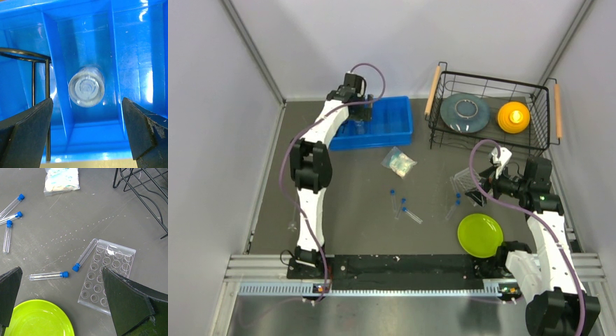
Q: Where is the blue-capped tube at x=49, y=275 left-right relative to the gripper fingers, and how far? Tell me briefly.
A: 31 mm to the left, approximately.
Q: How distant is the lime-green plate at x=42, y=320 from the gripper fingertips? Tell me briefly.
A: 181 mm.
Q: Depth to the blue-capped tube at x=49, y=275, please. Answer in a sentence.
A: It's 306 mm away.
